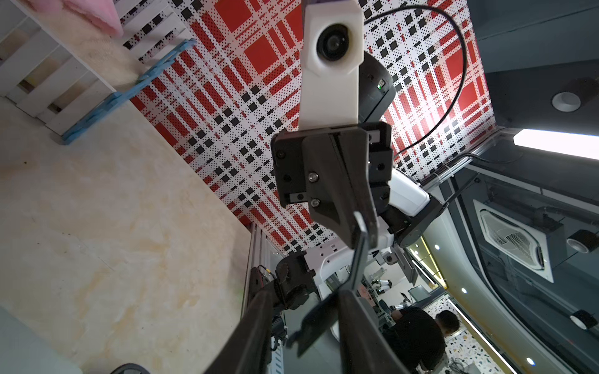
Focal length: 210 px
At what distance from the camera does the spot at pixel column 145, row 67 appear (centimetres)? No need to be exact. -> It's about 42 cm away.
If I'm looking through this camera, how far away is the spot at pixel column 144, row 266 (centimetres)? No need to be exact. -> Close to 30 cm.
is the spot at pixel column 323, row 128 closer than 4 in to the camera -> no
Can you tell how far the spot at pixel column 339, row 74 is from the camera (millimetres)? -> It's roughly 130 mm from the lens.
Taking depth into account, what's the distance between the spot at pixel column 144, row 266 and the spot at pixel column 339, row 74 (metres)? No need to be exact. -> ~0.35 m
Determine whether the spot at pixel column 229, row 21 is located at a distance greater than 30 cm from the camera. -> yes
